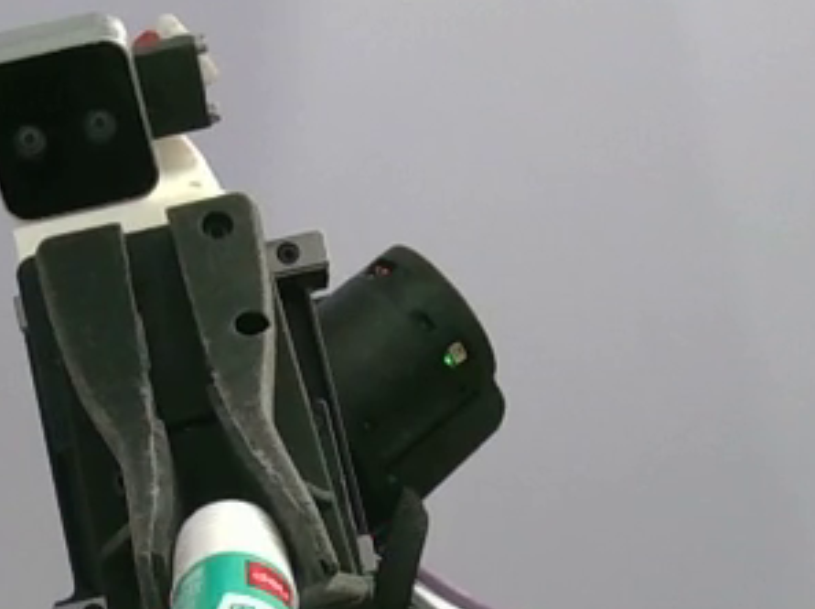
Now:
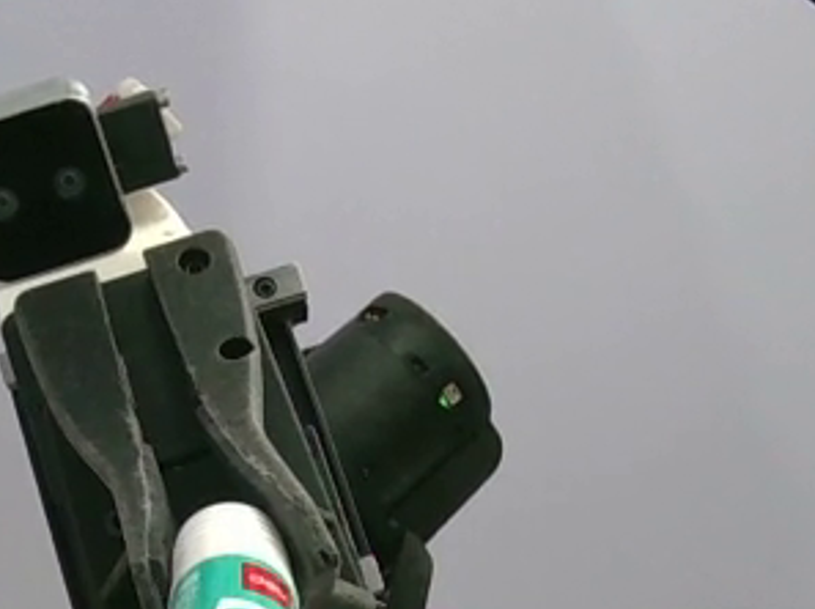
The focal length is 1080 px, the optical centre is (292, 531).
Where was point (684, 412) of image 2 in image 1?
[686, 403]
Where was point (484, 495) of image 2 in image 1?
[484, 453]
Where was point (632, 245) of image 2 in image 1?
[657, 230]
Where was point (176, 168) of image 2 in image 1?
moved
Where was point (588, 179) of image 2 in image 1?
[623, 158]
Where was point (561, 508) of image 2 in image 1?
[552, 482]
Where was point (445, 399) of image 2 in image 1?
moved
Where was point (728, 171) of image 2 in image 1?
[761, 169]
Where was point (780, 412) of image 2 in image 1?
[779, 416]
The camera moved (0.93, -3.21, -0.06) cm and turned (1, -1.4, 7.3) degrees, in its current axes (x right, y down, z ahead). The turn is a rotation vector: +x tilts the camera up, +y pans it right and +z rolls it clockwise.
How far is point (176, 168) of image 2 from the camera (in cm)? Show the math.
In image 1: it moved, so can't triangulate
Depth by eye: about 28.5 cm
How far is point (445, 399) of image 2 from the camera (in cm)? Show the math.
In image 1: it moved, so can't triangulate
Depth by eye: about 34.7 cm
